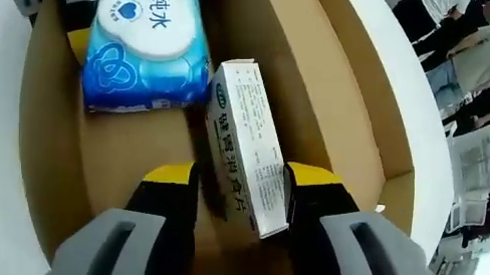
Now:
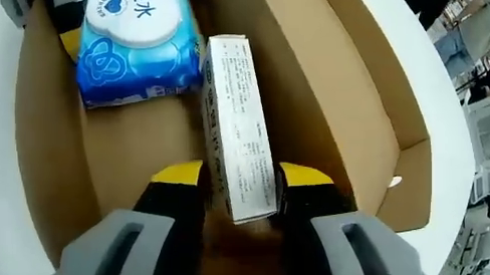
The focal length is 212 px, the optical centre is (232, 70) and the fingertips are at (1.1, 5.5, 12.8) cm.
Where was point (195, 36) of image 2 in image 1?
[206, 54]
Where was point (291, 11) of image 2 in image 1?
[303, 41]
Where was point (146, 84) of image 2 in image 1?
[153, 97]
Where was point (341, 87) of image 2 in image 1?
[341, 120]
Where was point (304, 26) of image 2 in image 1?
[313, 56]
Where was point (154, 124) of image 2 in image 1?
[156, 135]
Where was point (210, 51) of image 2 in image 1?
[223, 75]
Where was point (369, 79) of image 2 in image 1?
[364, 110]
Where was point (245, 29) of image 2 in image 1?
[254, 50]
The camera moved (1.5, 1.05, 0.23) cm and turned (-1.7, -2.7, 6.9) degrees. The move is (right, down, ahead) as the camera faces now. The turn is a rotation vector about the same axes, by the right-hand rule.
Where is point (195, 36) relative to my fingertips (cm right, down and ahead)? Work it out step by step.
Match in image 1: (206, 54)
Lens distortion: small
Corrected for the turn = (206, 54) rotated by (1.7, 2.7, -6.9) degrees = (214, 50)
Shift in x = 214 - 195 = 19 px
Pixels from centre = 214 - 232 = -18 px
Depth = (focal length × move right - pixels from centre × move ahead) / shift = (212 × 1.5 - (-18) × 0.23) / 19 = (318 - (-4.14)) / 19 = 322.14 / 19 = 17.0 cm
Right of the camera = (x - centre x) × depth / focal length = (195 - 232) × 17.0 / 212 = -3.0 cm
Down from the camera = (y - centre y) × depth / focal length = (36 - 70) × 17.0 / 212 = -2.7 cm
Offset = (right, down, depth) - fingertips = (-3.0, -2.7, 17.0) - (1.1, 5.5, 12.8) = (-4.1, -8.2, 4.2) cm
Between the fingers? no
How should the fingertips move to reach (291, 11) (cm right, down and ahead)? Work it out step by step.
Match in image 1: (303, 41)
Lens distortion: small
Corrected for the turn = (303, 41) rotated by (1.7, 2.7, -6.9) degrees = (310, 25)
Shift in x = 310 - 291 = 19 px
Pixels from centre = 310 - 232 = 78 px
Depth = (focal length × move right - pixels from centre × move ahead) / shift = (212 × 1.5 - 78 × 0.23) / 19 = (318 - 17.94) / 19 = 300.06 / 19 = 15.8 cm
Right of the camera ≈ 4.6 cm
Down from the camera ≈ -4.6 cm
Offset = (right, down, depth) - fingertips = (4.6, -4.6, 15.8) - (1.1, 5.5, 12.8) = (3.5, -10.1, 3.0) cm
Between the fingers? no
